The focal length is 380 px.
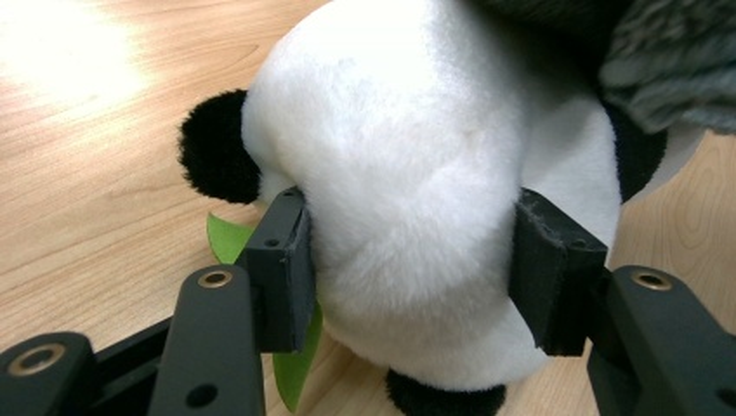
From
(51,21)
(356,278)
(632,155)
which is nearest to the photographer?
(356,278)

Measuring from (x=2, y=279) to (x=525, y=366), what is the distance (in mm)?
172

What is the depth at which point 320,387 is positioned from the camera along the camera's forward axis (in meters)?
0.135

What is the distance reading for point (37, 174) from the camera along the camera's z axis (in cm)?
15.1

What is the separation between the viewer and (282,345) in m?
0.076

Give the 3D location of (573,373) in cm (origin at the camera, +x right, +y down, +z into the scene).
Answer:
(9.3, 7.5, 16.9)

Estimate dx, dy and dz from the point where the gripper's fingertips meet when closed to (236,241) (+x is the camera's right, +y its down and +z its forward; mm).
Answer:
(-57, 5, 24)

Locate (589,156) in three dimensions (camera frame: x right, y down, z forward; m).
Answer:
(0.064, -0.015, 0.109)

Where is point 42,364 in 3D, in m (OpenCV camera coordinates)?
(-0.046, 0.022, 0.053)

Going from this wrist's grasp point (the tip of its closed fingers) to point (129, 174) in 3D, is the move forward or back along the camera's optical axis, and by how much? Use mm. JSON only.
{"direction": "forward", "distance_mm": 49}

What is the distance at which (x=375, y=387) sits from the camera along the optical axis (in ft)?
0.462

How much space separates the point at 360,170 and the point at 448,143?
23 mm

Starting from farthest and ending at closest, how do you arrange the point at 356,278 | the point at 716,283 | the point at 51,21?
1. the point at 716,283
2. the point at 51,21
3. the point at 356,278

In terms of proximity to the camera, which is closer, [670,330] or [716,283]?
[670,330]

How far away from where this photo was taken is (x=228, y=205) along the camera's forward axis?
0.167 meters

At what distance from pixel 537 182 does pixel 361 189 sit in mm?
50

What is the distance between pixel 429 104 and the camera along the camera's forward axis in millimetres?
95

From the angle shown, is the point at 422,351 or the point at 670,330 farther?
the point at 422,351

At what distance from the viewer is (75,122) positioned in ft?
0.555

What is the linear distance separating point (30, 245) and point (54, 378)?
11.7 cm

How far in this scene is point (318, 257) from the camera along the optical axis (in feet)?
0.299

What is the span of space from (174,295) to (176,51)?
0.151 meters

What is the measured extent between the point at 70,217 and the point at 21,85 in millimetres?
80

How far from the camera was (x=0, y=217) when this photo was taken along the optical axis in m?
0.137

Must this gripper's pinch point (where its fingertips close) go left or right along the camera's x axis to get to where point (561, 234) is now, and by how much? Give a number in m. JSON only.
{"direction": "right", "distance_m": 0.027}

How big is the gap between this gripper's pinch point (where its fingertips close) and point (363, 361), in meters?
0.062
